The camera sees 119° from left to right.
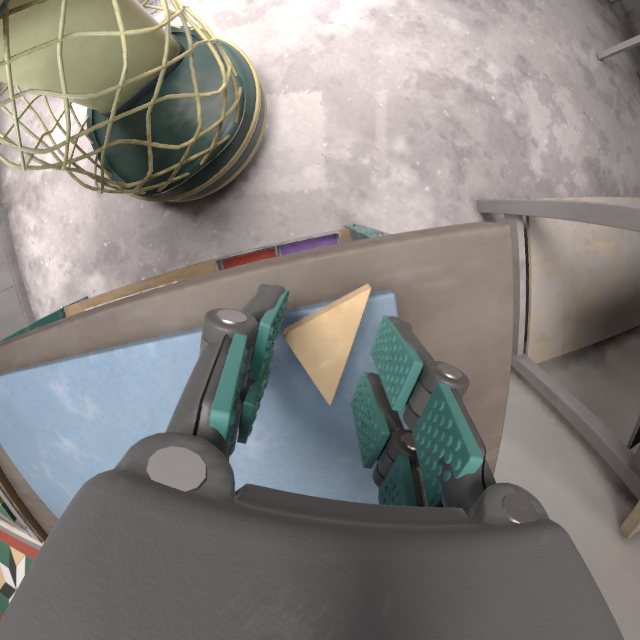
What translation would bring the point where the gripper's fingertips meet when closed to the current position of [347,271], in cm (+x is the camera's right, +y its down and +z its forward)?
(1.3, -4.6, 3.2)

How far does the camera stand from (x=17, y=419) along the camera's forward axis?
0.630ft

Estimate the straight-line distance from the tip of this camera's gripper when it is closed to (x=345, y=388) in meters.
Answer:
0.049

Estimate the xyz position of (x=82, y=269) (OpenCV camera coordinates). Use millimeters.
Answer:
(-971, -206, 993)

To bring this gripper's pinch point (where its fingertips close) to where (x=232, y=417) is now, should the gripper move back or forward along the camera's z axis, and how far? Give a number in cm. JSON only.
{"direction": "back", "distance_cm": 7.6}

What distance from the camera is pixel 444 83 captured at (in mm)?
782

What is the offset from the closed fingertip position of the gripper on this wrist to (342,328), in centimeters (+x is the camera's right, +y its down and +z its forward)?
(1.0, -1.7, 2.1)

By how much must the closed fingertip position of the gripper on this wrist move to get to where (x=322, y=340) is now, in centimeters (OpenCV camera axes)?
(0.0, -1.1, 2.3)

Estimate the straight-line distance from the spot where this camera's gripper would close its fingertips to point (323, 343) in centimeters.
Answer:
2.5

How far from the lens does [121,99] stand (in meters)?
0.563

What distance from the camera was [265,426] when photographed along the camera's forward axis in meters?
0.181

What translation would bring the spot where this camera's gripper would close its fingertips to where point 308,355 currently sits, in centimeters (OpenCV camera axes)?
(-0.7, -0.3, 2.6)

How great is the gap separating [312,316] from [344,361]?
1.10 inches

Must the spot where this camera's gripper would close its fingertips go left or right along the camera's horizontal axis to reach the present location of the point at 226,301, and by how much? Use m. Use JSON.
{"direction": "left", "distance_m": 0.052}

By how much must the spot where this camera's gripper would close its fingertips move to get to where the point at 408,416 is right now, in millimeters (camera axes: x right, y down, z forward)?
(28, 11, -32)

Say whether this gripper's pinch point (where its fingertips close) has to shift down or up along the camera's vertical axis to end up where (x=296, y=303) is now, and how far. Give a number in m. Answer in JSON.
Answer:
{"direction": "up", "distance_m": 0.029}

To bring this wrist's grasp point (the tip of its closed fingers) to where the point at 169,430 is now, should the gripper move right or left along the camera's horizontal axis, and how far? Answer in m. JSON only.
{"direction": "left", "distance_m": 0.028}

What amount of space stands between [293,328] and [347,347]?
2.8cm

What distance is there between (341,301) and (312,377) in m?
0.042

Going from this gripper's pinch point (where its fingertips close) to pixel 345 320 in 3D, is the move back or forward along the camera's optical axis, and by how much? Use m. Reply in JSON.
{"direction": "forward", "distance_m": 0.020}
